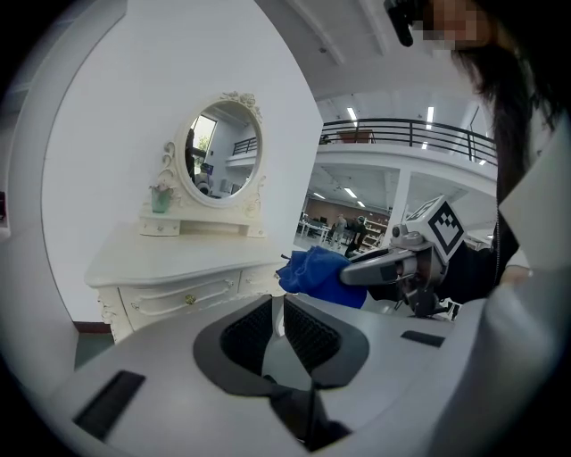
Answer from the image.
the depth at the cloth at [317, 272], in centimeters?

It's about 17.0 cm away.

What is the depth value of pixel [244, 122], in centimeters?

It's 70.1 cm away.

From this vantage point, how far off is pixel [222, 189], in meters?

It's about 0.752 m away.

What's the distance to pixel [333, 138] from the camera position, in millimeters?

Close to 3344 mm.

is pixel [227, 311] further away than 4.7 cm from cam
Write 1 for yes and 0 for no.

1

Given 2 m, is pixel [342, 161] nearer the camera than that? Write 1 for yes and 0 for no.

0

